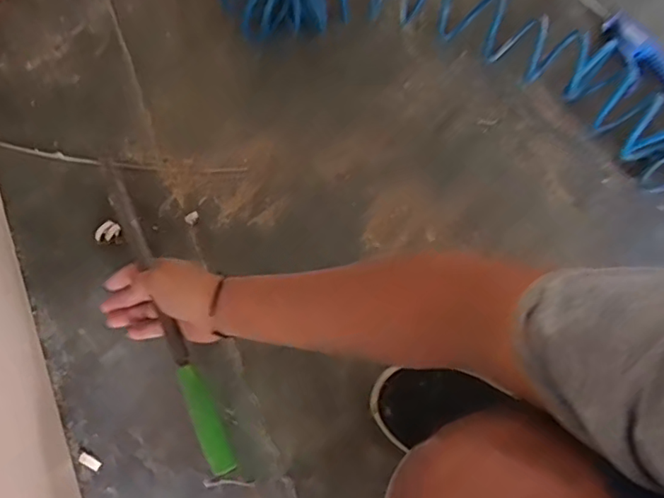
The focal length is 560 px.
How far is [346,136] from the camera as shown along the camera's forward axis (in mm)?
690

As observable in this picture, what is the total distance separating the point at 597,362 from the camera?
268 millimetres

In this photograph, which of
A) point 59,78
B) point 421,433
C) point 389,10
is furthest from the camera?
point 389,10

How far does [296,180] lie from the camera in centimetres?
66.0

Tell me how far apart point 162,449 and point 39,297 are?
8.44 inches

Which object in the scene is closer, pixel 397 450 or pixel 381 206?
pixel 397 450

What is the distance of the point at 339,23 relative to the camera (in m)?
0.672

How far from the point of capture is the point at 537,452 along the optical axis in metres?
0.271

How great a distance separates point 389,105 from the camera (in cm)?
70.6

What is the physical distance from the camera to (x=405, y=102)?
2.336ft

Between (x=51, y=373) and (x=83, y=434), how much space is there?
0.241 feet

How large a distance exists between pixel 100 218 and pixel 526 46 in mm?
544

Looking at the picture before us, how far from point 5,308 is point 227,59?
387mm

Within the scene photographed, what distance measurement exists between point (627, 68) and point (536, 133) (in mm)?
147

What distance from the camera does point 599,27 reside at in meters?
0.754

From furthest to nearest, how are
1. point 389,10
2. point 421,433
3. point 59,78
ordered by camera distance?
point 389,10 → point 59,78 → point 421,433

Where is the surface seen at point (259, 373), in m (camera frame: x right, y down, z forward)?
(-0.082, 0.137, 0.616)

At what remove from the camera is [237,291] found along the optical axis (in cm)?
48.4

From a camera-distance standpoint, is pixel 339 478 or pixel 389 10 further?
pixel 389 10

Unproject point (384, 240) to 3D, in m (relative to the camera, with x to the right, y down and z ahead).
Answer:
(0.059, -0.010, 0.671)

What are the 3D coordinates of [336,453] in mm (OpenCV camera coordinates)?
(3, 217, 609)

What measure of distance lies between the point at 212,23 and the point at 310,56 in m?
0.128
